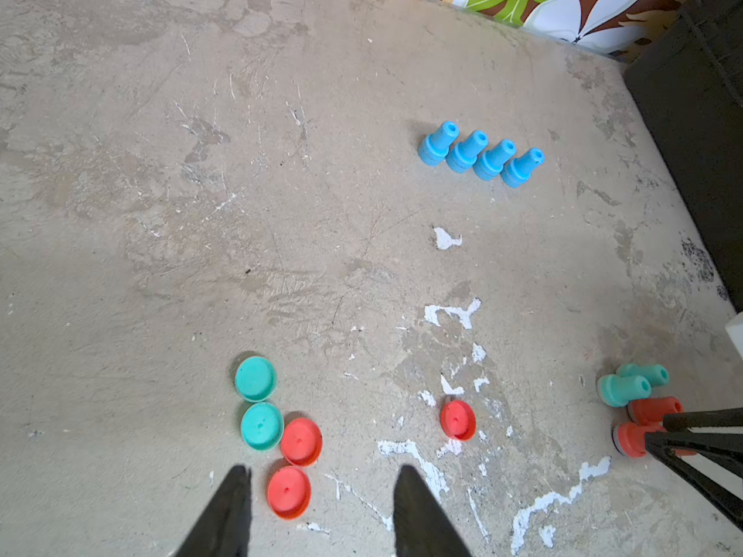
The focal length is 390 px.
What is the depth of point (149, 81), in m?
0.313
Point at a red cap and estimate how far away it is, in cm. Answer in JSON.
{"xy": [290, 488], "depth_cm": 23.7}
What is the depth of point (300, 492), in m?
0.239
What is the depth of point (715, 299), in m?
0.477
